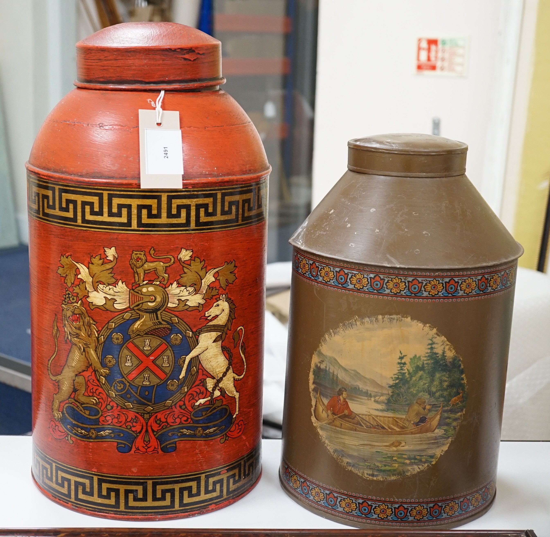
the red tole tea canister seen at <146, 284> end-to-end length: 18.5 in
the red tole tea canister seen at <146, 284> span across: 8.7 in
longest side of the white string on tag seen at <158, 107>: 1.3 in
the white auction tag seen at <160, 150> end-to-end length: 2.8 in
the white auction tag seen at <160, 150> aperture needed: 1.5 in
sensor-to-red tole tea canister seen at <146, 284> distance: 40.1 in
